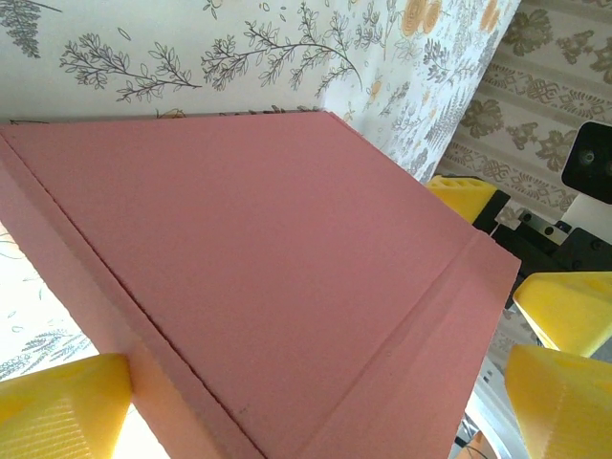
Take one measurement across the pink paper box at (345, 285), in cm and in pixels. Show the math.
Actual span ≈ 19.0 cm
Endpoints: (49, 285), (511, 285)
Span in pixels = 511 - 49 = 462 px
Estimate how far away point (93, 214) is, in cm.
10.4
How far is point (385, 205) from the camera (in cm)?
18.7
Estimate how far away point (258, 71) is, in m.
0.196
